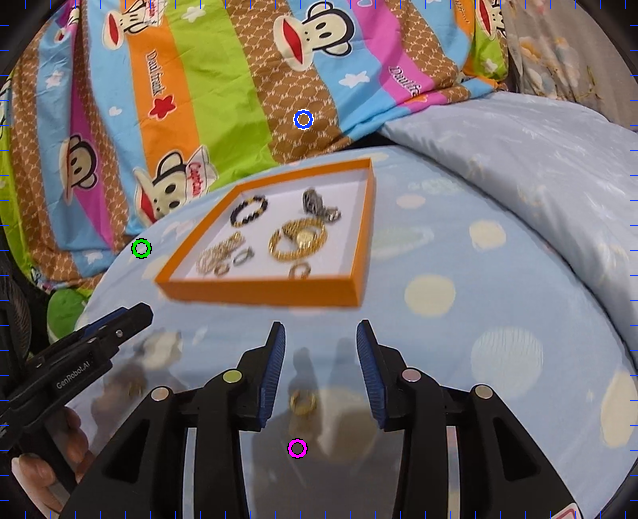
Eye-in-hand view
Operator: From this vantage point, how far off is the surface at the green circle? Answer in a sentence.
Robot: From the viewpoint of this photo, the surface at the green circle is 0.381 m away.
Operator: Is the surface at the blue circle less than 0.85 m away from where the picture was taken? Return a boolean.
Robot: true
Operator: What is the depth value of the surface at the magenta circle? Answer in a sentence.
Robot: Looking through the camera, the surface at the magenta circle is about 0.107 m away.
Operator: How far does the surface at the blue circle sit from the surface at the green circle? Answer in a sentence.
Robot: Going straight from the surface at the green circle to the surface at the blue circle covers 0.402 m.
